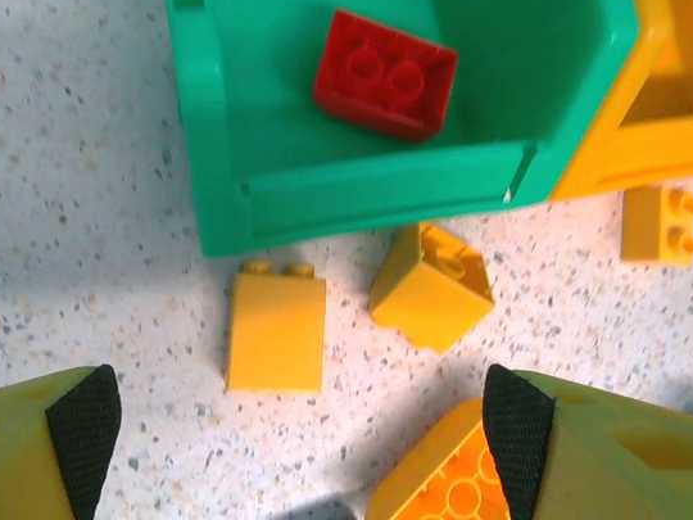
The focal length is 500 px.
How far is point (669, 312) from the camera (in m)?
0.216
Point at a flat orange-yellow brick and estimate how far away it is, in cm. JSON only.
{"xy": [276, 328], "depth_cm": 16.6}
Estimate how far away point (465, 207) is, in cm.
16.6
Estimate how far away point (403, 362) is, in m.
0.189
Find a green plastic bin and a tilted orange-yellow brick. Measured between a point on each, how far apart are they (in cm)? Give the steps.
Green plastic bin: at (359, 193), depth: about 15.2 cm
Tilted orange-yellow brick: at (430, 286), depth: about 16.6 cm
Offset in the image plane: about 4.0 cm
Depth offset = 16.6 - 15.2 = 1.4 cm
Distance = sqrt(offset in the image plane^2 + depth offset^2) = sqrt(4.0^2 + 1.4^2) = 4.2 cm
